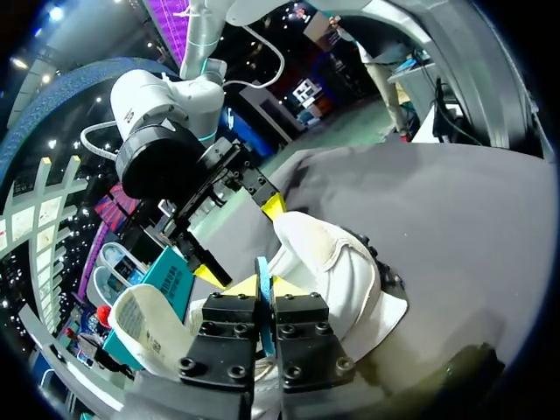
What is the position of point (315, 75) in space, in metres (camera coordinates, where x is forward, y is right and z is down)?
(4.442, 1.271, -4.041)

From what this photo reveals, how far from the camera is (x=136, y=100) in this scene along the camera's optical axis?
16.0 cm

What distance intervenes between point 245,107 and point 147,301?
6.57m

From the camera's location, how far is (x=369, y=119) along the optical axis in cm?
262.1

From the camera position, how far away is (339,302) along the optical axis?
86mm

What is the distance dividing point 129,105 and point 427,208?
383mm

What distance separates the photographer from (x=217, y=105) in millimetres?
285

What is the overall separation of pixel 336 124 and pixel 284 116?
2373mm

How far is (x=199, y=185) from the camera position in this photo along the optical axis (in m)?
0.18

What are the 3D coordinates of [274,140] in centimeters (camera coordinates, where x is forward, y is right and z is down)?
(582.2, 2.9, -226.6)

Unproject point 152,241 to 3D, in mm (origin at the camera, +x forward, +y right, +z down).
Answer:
(5916, -4596, 1211)

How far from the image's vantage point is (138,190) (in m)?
0.13

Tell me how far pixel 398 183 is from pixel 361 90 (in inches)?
210.67

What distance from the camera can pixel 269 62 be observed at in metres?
4.86

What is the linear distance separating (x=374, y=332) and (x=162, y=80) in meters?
0.42

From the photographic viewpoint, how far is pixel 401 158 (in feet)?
0.79

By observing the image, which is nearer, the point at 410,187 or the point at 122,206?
the point at 410,187

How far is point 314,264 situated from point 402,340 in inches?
4.15

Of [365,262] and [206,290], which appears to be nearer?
[365,262]

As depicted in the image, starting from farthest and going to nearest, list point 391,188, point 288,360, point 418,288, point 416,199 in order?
point 391,188 > point 416,199 > point 418,288 > point 288,360

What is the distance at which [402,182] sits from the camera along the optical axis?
0.684ft

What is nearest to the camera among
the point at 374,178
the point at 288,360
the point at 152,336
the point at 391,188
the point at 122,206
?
the point at 288,360

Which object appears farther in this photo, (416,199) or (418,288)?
(416,199)
